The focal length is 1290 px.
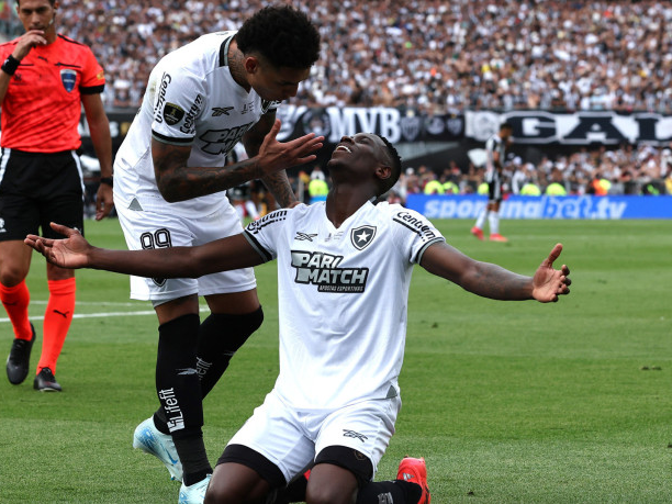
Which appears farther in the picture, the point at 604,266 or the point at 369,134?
the point at 604,266

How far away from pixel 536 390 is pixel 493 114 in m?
37.3

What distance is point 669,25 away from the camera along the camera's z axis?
50.8 metres

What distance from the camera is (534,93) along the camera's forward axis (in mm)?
47400

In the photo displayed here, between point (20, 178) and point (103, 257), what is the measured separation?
3.58 m

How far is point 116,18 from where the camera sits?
4886 centimetres

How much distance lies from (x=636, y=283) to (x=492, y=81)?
32723 mm

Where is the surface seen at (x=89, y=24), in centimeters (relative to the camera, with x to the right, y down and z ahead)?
(-929, -857, 4836)

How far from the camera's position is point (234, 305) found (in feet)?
18.8

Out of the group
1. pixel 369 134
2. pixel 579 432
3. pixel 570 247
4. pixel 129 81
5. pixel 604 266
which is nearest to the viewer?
pixel 369 134

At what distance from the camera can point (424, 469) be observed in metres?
4.62

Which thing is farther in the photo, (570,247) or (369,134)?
(570,247)

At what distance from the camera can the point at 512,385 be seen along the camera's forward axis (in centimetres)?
790

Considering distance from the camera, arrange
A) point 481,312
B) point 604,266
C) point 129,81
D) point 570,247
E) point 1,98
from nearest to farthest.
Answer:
point 1,98 < point 481,312 < point 604,266 < point 570,247 < point 129,81

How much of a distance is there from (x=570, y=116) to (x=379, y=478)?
136 ft

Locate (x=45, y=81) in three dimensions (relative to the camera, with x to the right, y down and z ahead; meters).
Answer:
(-1.84, -1.08, 8.12)

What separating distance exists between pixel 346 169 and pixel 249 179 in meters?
0.43

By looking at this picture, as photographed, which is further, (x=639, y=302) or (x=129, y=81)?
(x=129, y=81)

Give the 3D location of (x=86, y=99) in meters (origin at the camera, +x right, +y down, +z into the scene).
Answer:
(-1.61, -0.98, 8.27)

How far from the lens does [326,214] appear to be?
4.57 metres

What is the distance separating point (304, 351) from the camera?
4.46 m

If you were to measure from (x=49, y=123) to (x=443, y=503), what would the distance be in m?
4.34

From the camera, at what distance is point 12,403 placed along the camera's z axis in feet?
23.7
